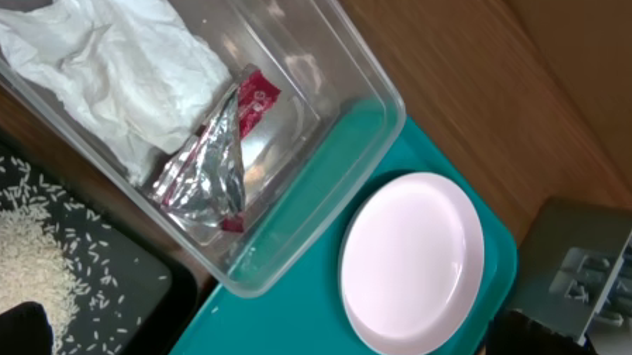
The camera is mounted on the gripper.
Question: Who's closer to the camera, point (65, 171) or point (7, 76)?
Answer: point (7, 76)

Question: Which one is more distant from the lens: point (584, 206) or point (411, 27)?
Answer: point (584, 206)

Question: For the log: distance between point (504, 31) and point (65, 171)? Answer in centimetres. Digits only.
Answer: 49.4

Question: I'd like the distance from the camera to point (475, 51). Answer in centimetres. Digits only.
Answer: 52.9

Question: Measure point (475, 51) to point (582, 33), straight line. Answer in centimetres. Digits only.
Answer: 11.8

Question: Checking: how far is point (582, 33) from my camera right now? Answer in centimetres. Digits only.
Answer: 53.2

